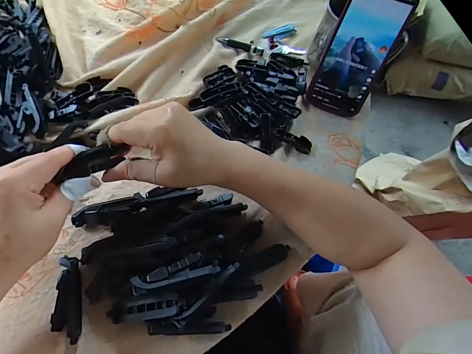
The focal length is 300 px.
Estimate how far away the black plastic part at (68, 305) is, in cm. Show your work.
Edge pixels: (70, 257), (70, 344)
True span across the line of sight ≈ 8.0 cm
Span in pixels = 344 − 257 = 87 px
Depth = focal length × true span / span in pixels = 300 × 8.0 / 87 = 27.6 cm
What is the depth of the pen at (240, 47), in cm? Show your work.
Edge pixels: (216, 39), (264, 52)
True span across the line of sight ≈ 7.8 cm
Span in pixels = √((264 − 216)² + (52 − 39)²) = 50 px
Depth = focal length × true span / span in pixels = 300 × 7.8 / 50 = 46.8 cm
